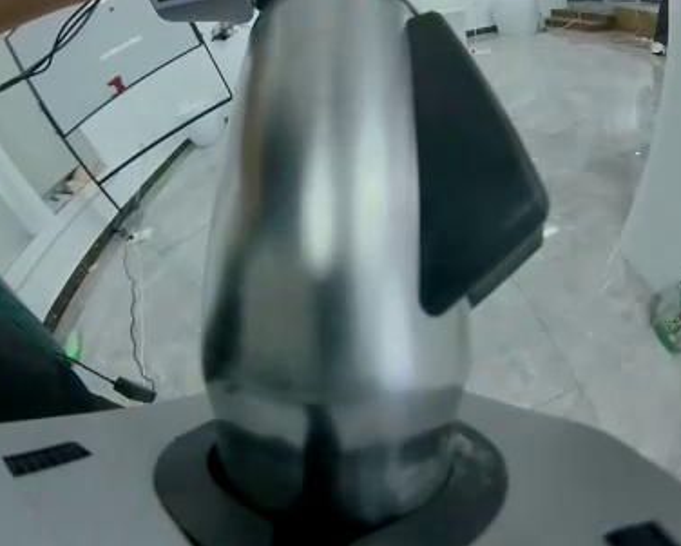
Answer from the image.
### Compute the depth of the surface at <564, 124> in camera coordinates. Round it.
Around 89 cm

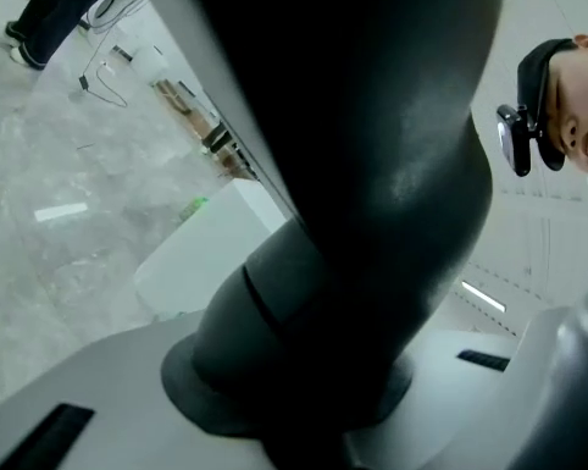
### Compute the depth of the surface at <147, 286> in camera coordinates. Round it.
Around 58 cm

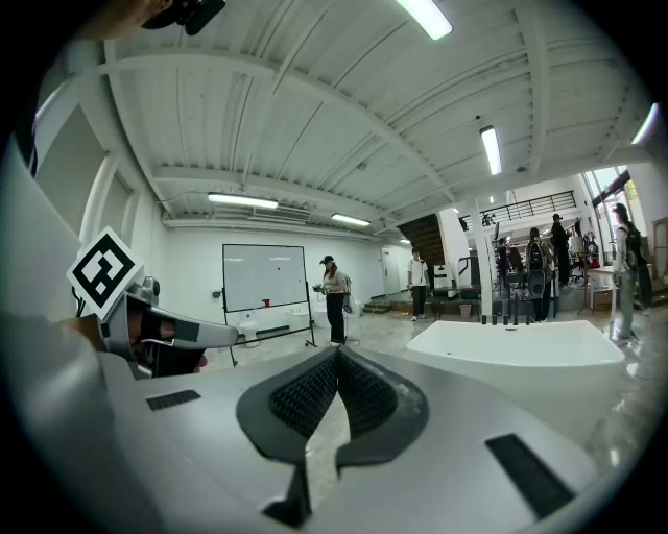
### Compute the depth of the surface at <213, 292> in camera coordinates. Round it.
Around 299 cm

